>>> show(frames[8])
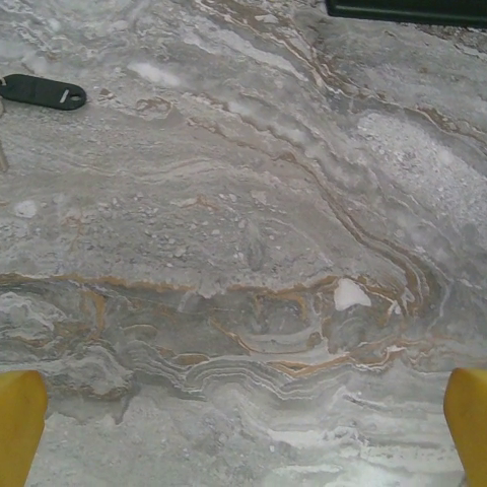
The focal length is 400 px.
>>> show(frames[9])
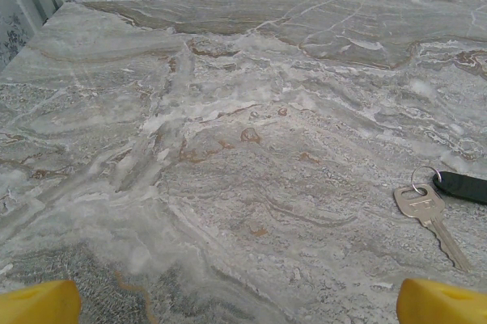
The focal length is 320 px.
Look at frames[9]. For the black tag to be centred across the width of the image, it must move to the left.
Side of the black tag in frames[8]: left.
